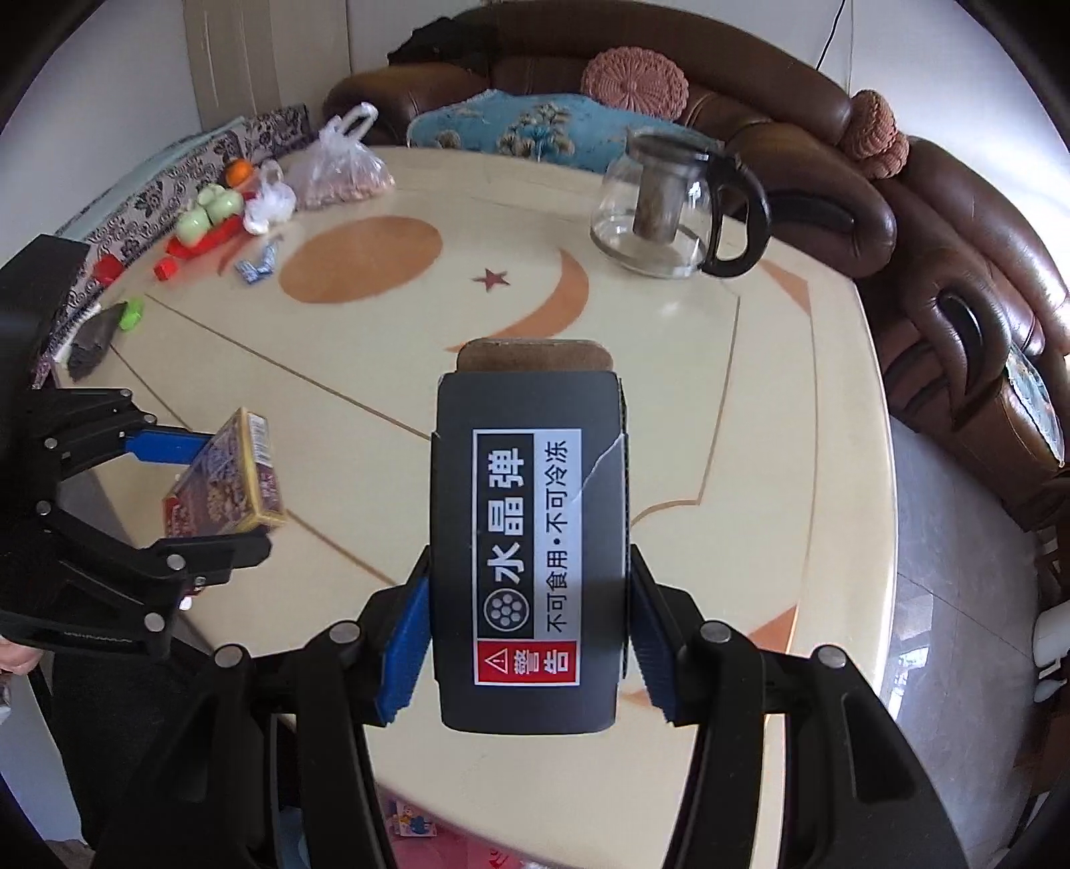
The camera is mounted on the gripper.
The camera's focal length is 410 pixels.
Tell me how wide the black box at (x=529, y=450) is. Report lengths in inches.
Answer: About 1.9 in, judging by the image.
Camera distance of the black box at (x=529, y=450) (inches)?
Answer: Close to 4.0 in.
